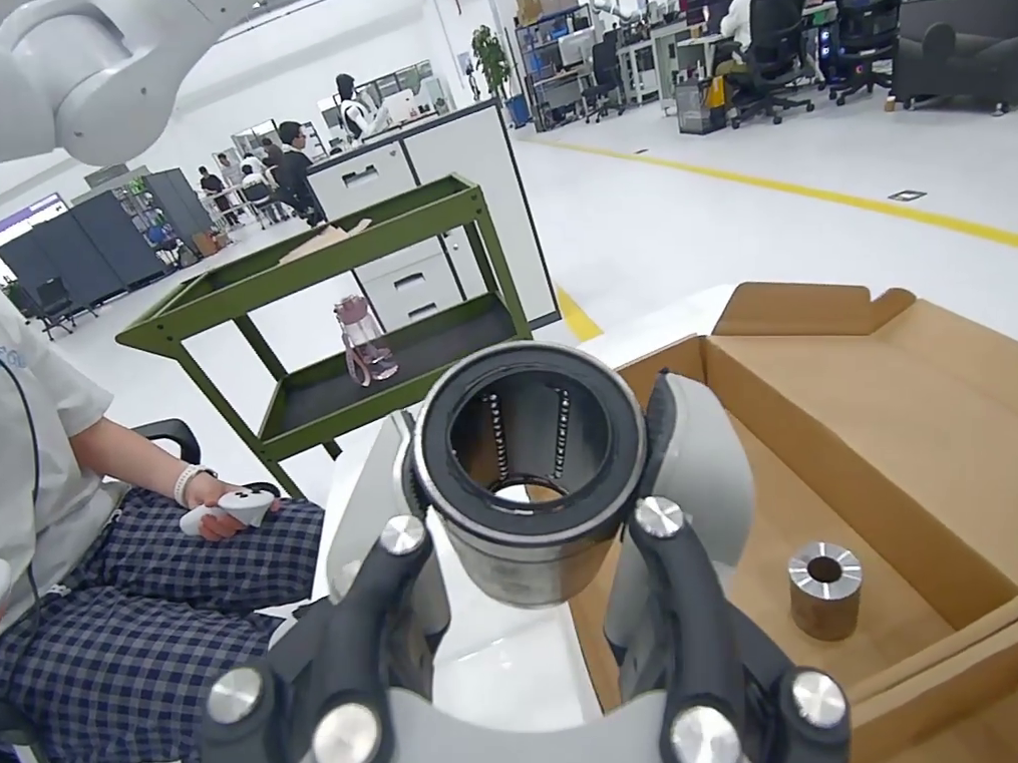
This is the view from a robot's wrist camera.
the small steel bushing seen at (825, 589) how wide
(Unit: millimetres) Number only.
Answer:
37
